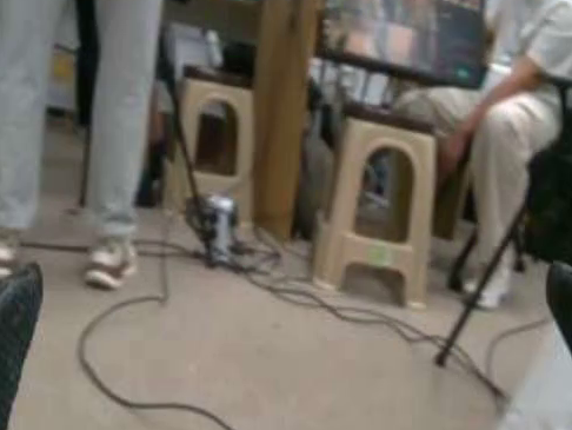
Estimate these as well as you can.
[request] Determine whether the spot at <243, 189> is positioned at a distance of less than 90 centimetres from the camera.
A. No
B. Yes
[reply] A.
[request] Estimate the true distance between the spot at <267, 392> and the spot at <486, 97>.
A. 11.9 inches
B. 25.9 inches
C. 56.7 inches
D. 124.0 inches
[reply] C.
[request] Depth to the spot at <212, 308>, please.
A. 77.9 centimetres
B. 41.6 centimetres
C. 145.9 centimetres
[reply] C.
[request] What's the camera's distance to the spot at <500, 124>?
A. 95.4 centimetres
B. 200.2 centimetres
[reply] B.
